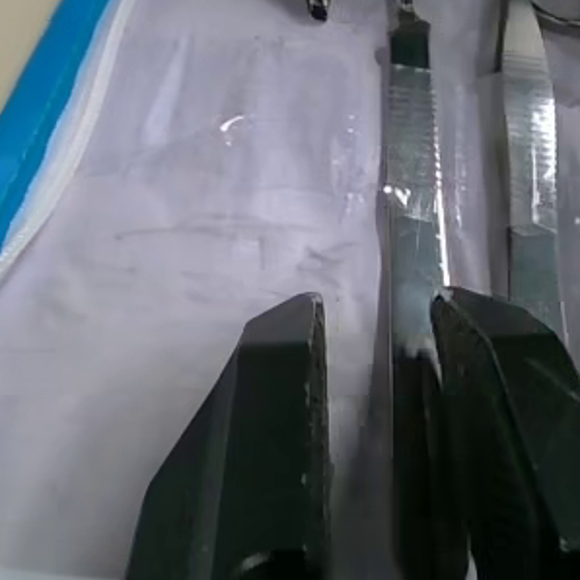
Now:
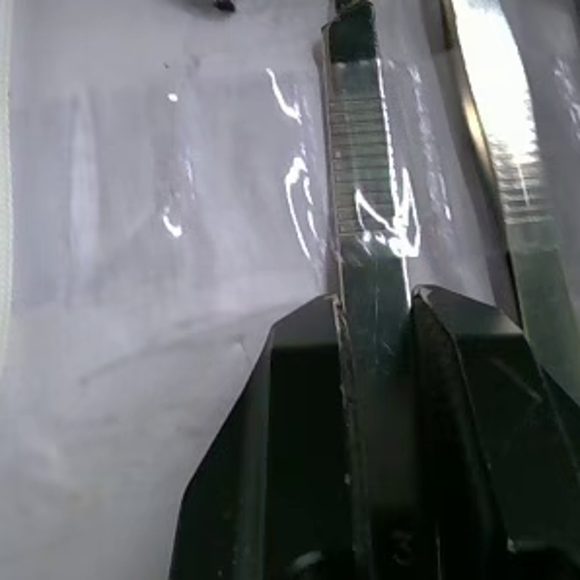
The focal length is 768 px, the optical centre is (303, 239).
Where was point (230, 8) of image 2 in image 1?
[322, 16]
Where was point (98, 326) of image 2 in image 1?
[143, 200]
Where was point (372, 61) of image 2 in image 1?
[426, 70]
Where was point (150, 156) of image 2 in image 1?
[226, 94]
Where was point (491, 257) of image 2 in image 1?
[493, 229]
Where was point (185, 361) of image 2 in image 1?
[208, 241]
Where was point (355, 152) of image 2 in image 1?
[396, 128]
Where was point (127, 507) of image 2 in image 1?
[120, 338]
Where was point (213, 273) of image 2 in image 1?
[252, 184]
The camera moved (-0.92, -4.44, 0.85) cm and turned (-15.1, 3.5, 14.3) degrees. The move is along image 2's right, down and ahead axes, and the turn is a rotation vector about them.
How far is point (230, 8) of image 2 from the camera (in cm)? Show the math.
Match in image 1: (322, 16)
Lens distortion: small
With the camera's turn undone = (322, 16) rotated by (15.1, -3.5, -14.3) degrees = (185, -218)
Parallax in y = -218 - 8 = -226 px
Pixels from centre = -218 - 239 = -457 px
Depth = (focal length * move down - pixels from centre * move ahead) / parallax = (768 * (-4.44) - (-457) * 0.85) / (-226) = (-3409.92 - (-388.45)) / (-226) = -3021.47 / (-226) = 13.4 cm
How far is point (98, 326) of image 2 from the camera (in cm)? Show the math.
Match in image 1: (143, 200)
Lens distortion: small
With the camera's turn undone = (143, 200) rotated by (15.1, -3.5, -14.3) degrees = (54, 40)
Parallax in y = 40 - 326 = -286 px
Pixels from centre = 40 - 239 = -199 px
Depth = (focal length * move down - pixels from centre * move ahead) / parallax = (768 * (-4.44) - (-199) * 0.85) / (-286) = (-3409.92 - (-169.15)) / (-286) = -3240.77 / (-286) = 11.3 cm
